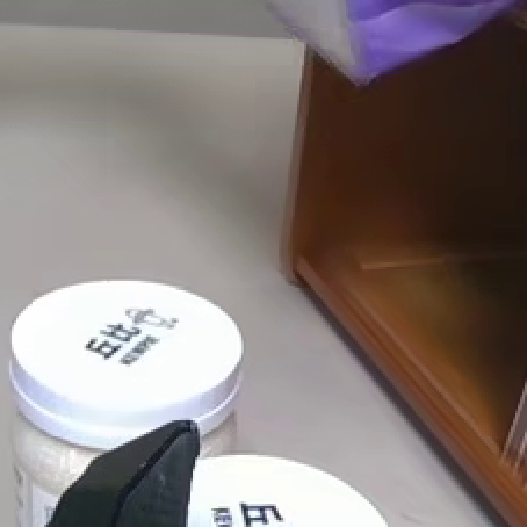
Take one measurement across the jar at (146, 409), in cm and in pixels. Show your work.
Physical size ≈ 4.9 cm
Edge pixels: (16, 414), (234, 407)
Size in the image = √((234 − 16)² + (414 − 407)²) = 218 px
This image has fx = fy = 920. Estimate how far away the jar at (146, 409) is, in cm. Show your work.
Distance = focal length × physical size ÷ size in the image = 920 × 4.9 ÷ 218 = 20.7 cm
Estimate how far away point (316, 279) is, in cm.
40.6
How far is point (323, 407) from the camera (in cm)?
36.1
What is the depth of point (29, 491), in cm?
21.7
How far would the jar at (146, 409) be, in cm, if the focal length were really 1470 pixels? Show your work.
Distance = focal length × physical size ÷ size in the image = 1470 × 4.9 ÷ 218 = 33.0 cm
